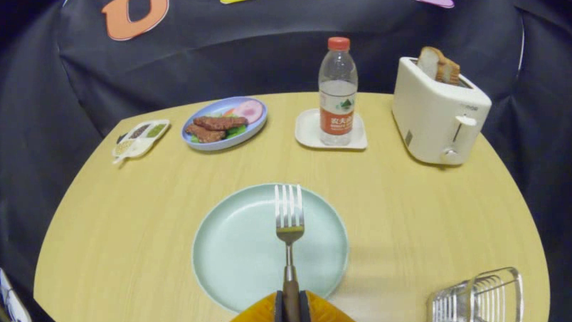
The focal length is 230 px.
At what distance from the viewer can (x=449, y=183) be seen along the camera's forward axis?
0.335m

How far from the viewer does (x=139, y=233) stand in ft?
1.084

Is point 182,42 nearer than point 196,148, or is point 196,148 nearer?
point 196,148

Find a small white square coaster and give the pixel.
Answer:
[308,136]

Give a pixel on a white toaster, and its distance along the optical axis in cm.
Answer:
[437, 119], 29.8 cm

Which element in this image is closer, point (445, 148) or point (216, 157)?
point (445, 148)

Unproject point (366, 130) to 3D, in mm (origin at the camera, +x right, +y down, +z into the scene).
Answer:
(169, -79, 469)

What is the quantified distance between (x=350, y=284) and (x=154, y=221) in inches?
13.56

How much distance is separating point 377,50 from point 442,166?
468mm

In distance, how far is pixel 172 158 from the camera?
19.13 inches

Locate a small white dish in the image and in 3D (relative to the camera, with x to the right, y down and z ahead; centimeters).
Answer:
(141, 138), at (-40.1, -8.9, 54.4)

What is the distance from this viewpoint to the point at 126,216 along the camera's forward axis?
365 mm

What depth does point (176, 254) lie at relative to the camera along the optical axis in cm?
29.3

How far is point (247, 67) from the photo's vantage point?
67.8cm

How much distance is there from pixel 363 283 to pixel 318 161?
0.252 meters

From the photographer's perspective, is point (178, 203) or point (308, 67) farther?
point (308, 67)

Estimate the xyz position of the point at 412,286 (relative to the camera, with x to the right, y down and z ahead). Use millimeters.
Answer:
(162, 175, 214)

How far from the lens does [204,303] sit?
0.228 m

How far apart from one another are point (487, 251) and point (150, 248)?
549 millimetres

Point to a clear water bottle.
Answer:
[338, 94]

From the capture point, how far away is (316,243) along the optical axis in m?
0.283

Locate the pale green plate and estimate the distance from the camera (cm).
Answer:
[233, 255], 28.1 cm

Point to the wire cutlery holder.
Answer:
(475, 308)
